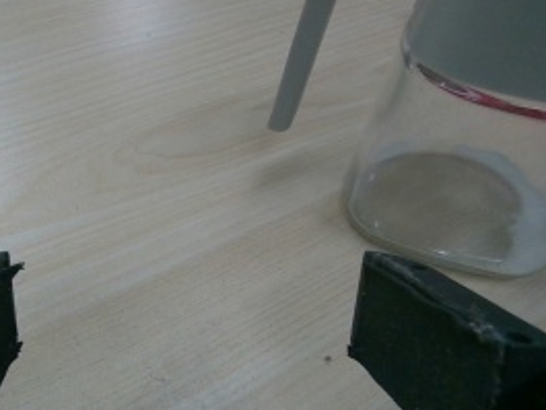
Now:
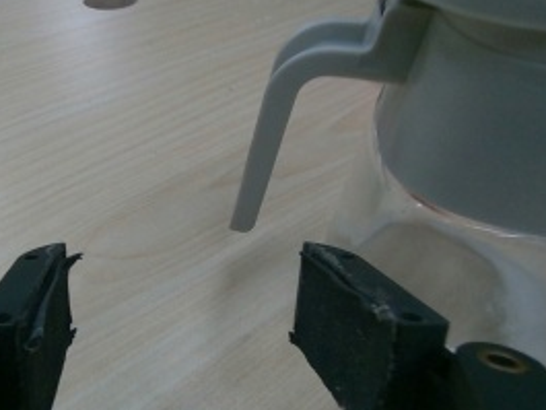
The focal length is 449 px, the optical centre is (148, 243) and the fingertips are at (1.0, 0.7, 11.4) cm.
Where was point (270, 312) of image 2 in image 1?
[297, 206]
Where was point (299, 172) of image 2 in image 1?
[339, 103]
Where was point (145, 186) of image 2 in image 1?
[193, 104]
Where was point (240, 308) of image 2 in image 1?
[270, 200]
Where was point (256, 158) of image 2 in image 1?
[296, 63]
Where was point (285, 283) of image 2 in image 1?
[314, 185]
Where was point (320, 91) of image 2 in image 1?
[370, 38]
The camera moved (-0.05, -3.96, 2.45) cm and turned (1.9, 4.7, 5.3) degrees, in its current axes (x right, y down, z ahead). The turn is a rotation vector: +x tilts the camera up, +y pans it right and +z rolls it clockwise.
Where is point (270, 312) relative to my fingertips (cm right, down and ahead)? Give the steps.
Same point in image 1: (297, 206)
Lens distortion: small
Corrected for the turn = (297, 206) rotated by (-1.9, -4.7, -5.3) degrees = (254, 210)
Shift in y = 210 - 312 = -102 px
Pixels from centre = 210 - 243 = -33 px
Depth = (focal length * move down - pixels from centre * move ahead) / shift = (449 * (-3.96) - (-33) * 2.45) / (-102) = (-1778.04 - (-80.85)) / (-102) = -1697.19 / (-102) = 16.6 cm
Right of the camera = (x - centre x) * depth / focal length = (270 - 148) * 16.6 / 449 = 4.5 cm
Down from the camera = (y - centre y) * depth / focal length = (312 - 243) * 16.6 / 449 = 2.6 cm
Offset = (right, down, depth) - fingertips = (4.5, 2.6, 16.6) - (1.0, 0.7, 11.4) = (3.5, 1.9, 5.2) cm
Would the fingertips close on that exact spot? no
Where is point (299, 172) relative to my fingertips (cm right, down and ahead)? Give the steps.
Same point in image 1: (339, 103)
Lens distortion: small
Corrected for the turn = (339, 103) rotated by (-1.9, -4.7, -5.3) degrees = (283, 108)
Shift in y = 108 - 172 = -64 px
Pixels from centre = 108 - 243 = -135 px
Depth = (focal length * move down - pixels from centre * move ahead) / shift = (449 * (-3.96) - (-135) * 2.45) / (-64) = (-1778.04 - (-330.75)) / (-64) = -1447.29 / (-64) = 22.6 cm
Right of the camera = (x - centre x) * depth / focal length = (299 - 148) * 22.6 / 449 = 7.6 cm
Down from the camera = (y - centre y) * depth / focal length = (172 - 243) * 22.6 / 449 = -3.6 cm
Offset = (right, down, depth) - fingertips = (7.6, -3.6, 22.6) - (1.0, 0.7, 11.4) = (6.6, -4.3, 11.2) cm
Would the fingertips close on that exact spot? no
